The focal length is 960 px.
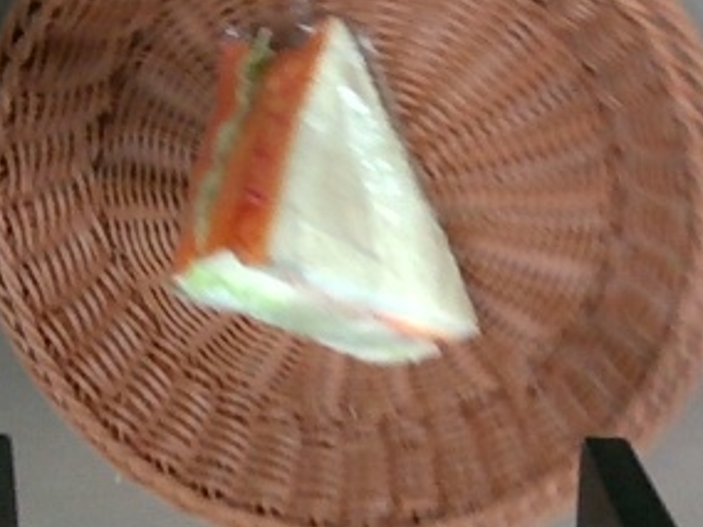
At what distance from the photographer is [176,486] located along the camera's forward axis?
1.379 ft

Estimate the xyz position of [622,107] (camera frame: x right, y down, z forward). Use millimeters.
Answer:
(104, -60, 361)

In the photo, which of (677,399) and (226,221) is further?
(677,399)

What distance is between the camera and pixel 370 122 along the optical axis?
0.342 m

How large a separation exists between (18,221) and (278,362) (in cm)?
12.7

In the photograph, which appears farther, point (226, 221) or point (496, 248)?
point (496, 248)

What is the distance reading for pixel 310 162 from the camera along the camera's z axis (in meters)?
0.313

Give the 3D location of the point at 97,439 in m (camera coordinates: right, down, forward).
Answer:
(-0.106, 0.072, 0.415)

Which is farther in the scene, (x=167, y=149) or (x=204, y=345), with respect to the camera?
(x=204, y=345)

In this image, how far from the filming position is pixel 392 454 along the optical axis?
435mm

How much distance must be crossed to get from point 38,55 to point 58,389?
0.139m

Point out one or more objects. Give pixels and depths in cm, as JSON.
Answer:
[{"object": "sandwich", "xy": [320, 191], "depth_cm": 31.2}]

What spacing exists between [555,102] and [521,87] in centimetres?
1.5

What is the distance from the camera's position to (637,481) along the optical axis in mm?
134

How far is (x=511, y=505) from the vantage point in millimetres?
401

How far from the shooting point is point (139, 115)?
15.68 inches

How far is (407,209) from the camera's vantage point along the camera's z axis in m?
0.351

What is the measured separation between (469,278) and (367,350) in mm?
57
